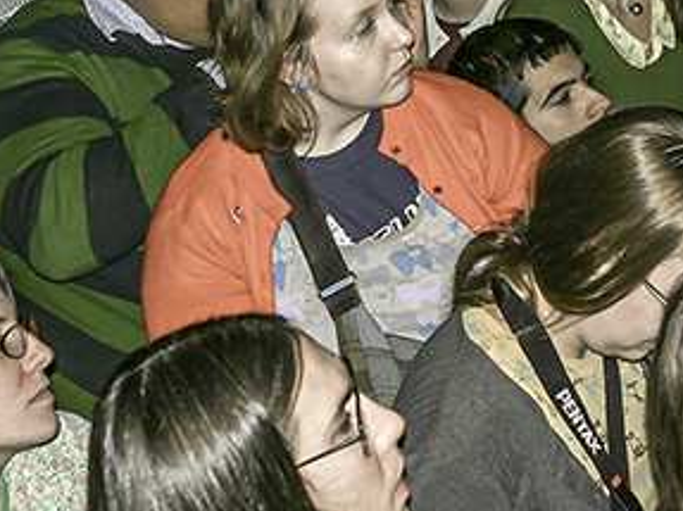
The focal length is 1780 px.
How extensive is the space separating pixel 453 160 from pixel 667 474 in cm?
89

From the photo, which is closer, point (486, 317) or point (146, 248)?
point (486, 317)

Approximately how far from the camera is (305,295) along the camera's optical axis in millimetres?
3003

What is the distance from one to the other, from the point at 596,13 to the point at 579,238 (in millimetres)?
1672

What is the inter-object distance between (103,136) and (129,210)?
15cm

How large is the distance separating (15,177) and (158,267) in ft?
1.16

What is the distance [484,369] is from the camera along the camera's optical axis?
100 inches

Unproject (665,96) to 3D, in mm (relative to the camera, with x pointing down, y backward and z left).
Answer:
(-375, -4157, -764)

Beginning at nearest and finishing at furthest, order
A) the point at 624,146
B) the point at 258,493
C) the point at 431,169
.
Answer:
the point at 258,493 < the point at 624,146 < the point at 431,169

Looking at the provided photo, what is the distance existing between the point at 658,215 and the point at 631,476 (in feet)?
1.26

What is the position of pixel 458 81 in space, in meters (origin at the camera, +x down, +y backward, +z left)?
(-0.32, -3.26, -0.21)

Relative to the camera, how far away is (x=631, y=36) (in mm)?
4167

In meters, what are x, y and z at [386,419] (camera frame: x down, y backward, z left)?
(0.20, -2.25, -0.06)

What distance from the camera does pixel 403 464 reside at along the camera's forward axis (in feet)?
7.51

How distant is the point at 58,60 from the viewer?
3.30 meters

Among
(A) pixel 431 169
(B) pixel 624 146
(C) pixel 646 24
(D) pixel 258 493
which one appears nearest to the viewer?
(D) pixel 258 493

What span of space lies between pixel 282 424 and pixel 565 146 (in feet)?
2.55

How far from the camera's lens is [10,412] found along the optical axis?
2884 mm

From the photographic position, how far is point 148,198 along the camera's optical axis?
318cm

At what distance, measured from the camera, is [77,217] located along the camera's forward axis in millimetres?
3142

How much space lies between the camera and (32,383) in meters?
2.91

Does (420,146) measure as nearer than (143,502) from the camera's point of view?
No

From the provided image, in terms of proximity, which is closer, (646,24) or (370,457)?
(370,457)
